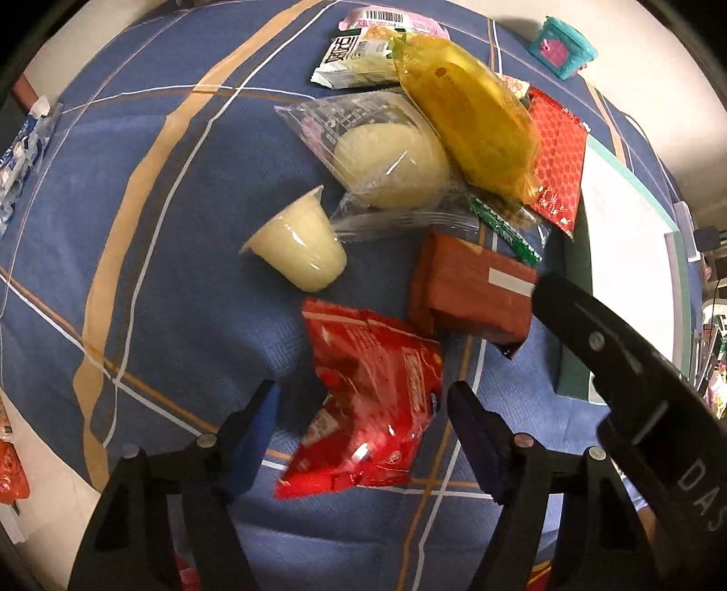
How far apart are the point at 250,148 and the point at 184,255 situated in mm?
83

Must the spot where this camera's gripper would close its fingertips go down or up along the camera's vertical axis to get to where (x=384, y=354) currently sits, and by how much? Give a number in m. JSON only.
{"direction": "up", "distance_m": 0.019}

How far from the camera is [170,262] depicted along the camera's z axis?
0.461 feet

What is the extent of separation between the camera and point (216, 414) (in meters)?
0.14

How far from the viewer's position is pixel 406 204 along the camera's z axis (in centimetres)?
14.1

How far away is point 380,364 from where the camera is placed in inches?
4.06

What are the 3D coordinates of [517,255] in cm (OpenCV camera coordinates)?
(10.3, -3.8, 16.4)

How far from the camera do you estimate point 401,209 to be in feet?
0.47

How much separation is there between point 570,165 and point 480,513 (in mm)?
257

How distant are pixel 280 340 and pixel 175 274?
3.10 inches

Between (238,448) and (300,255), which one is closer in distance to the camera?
(238,448)

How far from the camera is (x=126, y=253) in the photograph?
0.14 metres

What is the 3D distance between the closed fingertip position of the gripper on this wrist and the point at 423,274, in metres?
0.06

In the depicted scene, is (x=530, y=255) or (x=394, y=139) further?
(x=530, y=255)

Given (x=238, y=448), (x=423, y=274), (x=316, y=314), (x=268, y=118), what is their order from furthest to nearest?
(x=268, y=118) > (x=423, y=274) > (x=316, y=314) > (x=238, y=448)

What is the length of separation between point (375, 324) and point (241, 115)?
183 millimetres

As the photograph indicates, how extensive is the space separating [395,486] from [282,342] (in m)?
0.11

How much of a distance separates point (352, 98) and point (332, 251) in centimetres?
8.6

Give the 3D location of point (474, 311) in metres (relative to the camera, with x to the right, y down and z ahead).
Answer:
(0.052, -0.001, 0.122)

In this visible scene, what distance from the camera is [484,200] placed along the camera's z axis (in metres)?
0.15

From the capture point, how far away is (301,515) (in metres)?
0.13

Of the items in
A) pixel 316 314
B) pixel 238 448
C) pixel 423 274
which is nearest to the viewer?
pixel 238 448

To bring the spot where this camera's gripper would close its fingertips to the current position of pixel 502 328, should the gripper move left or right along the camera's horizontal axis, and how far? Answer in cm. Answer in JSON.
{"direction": "right", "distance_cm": 6.7}

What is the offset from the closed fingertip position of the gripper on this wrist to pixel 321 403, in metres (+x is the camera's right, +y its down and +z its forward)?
(-0.022, 0.015, 0.015)

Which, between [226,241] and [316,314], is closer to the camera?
[316,314]

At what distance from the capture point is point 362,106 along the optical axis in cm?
11.6

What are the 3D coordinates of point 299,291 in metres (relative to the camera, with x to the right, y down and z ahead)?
(-0.034, -0.011, 0.149)
